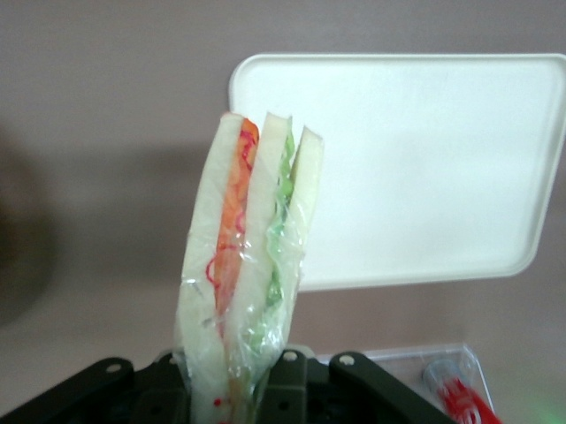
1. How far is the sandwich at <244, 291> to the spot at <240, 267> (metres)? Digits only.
0.009
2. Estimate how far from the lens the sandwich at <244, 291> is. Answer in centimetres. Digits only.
12.2
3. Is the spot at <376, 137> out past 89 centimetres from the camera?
No
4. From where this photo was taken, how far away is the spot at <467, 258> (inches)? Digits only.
17.3
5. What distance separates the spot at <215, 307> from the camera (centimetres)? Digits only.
11.7
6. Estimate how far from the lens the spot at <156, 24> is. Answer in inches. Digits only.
12.7
